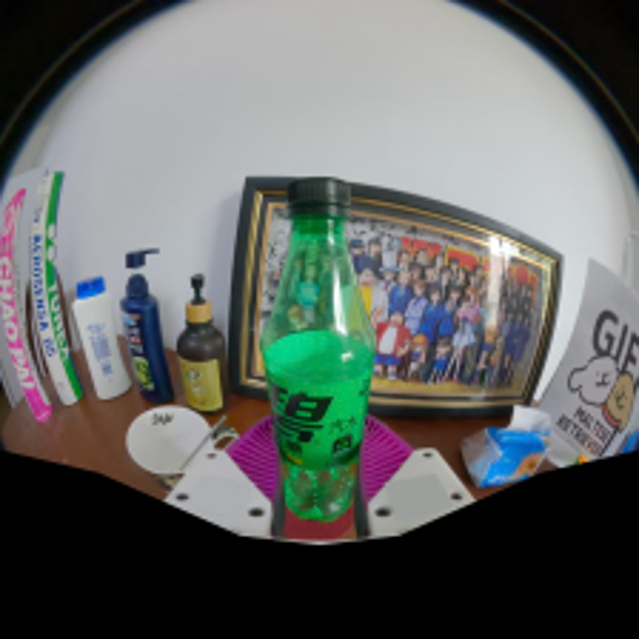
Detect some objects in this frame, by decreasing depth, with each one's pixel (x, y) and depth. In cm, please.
1. framed group photo: [460, 303], 35.5 cm
2. brown pump bottle: [201, 349], 30.1 cm
3. dark blue pump bottle: [138, 309], 27.5 cm
4. white round paper: [158, 440], 20.2 cm

